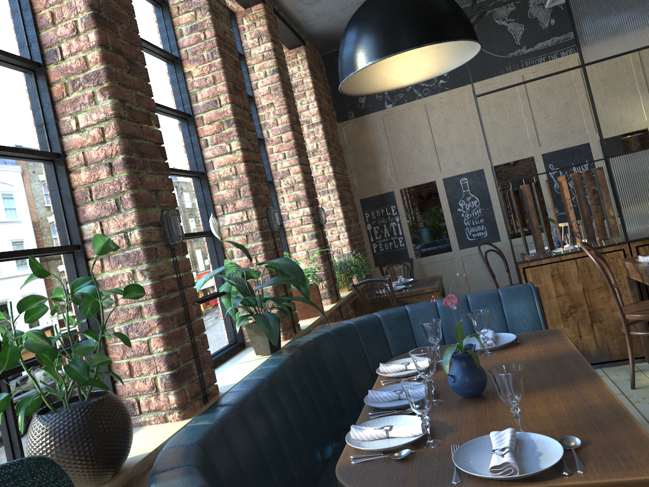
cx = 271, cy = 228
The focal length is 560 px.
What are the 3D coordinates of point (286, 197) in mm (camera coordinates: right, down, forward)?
(118, -244, 4324)

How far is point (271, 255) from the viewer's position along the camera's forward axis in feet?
10.4

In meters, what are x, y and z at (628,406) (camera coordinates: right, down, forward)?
(2.03, 1.01, 3.18)

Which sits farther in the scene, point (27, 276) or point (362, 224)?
point (362, 224)

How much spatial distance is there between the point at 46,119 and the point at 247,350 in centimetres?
163

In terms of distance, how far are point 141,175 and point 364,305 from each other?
322cm

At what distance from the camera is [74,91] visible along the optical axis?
6.64 ft

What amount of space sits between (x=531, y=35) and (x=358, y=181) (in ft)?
7.32

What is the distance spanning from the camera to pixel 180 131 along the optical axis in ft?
10.2

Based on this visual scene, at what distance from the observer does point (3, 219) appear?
1763 mm

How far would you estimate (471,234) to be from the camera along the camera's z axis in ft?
19.1

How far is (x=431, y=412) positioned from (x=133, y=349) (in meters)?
1.06

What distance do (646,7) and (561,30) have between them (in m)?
1.81

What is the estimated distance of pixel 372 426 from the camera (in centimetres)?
188

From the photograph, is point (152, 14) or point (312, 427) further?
point (152, 14)

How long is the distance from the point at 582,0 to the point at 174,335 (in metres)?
3.70

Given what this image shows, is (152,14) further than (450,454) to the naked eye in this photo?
Yes

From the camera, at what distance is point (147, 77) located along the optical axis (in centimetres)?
226

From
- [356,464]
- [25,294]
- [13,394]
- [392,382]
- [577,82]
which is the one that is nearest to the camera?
[13,394]

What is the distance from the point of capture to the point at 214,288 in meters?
3.06

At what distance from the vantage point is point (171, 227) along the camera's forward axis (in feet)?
6.79

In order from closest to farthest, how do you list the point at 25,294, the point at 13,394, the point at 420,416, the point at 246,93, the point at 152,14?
the point at 13,394 → the point at 25,294 → the point at 420,416 → the point at 152,14 → the point at 246,93

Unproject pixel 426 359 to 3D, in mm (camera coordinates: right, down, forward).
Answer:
(550, 460, 1974)
